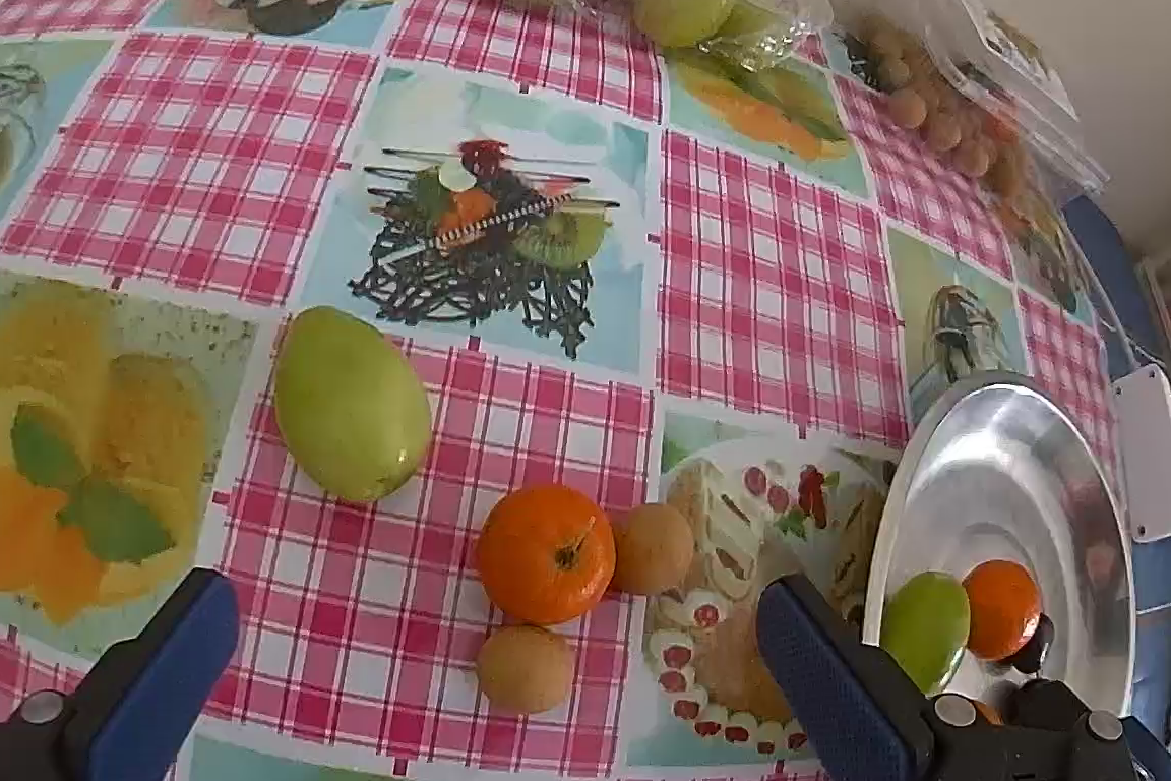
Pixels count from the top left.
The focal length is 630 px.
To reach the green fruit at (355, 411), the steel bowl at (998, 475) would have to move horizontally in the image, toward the left.
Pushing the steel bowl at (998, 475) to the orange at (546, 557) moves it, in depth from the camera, closer
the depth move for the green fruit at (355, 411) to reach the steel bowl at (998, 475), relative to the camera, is farther
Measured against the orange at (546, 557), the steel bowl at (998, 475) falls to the right in the image.
